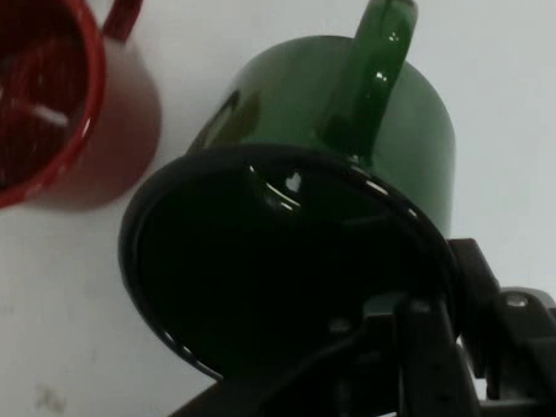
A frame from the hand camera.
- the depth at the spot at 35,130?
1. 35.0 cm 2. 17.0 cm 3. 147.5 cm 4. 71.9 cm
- 1.
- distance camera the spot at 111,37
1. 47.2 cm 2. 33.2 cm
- 2.
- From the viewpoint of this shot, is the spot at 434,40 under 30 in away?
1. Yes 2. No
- 1.
